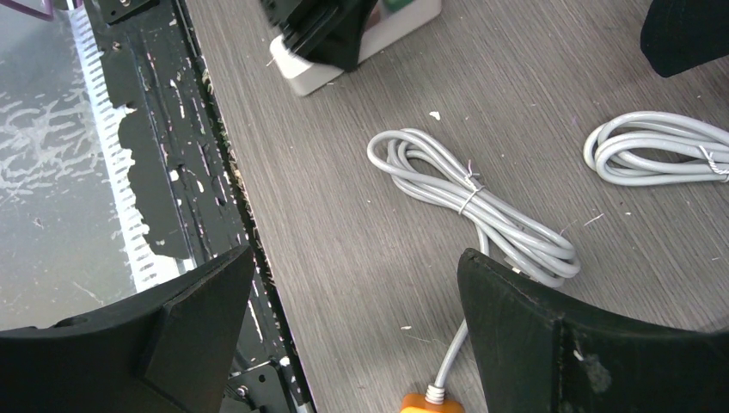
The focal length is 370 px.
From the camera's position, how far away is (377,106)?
1.123ft

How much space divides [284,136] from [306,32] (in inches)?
4.47

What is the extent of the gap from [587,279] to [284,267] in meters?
0.248

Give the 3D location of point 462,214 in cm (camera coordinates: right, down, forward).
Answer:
(8.0, 0.3, 29.1)

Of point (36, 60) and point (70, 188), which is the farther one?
point (36, 60)

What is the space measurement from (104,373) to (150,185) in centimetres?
35.9

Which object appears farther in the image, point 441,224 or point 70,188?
point 70,188

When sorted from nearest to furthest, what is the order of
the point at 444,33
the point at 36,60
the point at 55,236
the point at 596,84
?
the point at 596,84 → the point at 444,33 → the point at 55,236 → the point at 36,60

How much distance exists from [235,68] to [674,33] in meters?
0.353

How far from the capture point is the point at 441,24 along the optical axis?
0.343 metres

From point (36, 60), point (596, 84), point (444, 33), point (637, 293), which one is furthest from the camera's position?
point (36, 60)

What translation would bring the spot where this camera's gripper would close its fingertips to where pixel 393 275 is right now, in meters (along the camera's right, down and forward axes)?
(0.031, 0.036, 0.164)

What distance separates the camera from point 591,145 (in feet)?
0.940

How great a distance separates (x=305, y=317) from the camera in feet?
1.062

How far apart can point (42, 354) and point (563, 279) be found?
0.297 metres

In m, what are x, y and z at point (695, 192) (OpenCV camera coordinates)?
(0.252, -0.014, 0.277)

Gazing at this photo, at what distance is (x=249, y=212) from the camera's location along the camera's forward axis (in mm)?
364

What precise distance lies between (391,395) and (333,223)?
0.150 meters

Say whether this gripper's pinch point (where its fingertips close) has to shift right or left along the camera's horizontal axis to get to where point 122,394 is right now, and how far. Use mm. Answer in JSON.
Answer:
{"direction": "left", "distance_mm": 42}

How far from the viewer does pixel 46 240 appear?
15.43 inches

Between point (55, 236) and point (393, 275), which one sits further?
point (55, 236)

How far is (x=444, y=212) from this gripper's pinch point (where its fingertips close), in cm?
18.1

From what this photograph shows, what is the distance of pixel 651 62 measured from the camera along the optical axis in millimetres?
196

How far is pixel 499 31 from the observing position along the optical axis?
0.330 meters

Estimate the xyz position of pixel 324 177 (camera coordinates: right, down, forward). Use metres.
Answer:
(-0.033, -0.031, 0.342)

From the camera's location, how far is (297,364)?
0.324 m

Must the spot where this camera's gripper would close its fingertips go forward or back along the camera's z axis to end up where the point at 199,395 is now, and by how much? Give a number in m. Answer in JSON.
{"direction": "back", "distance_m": 0.048}
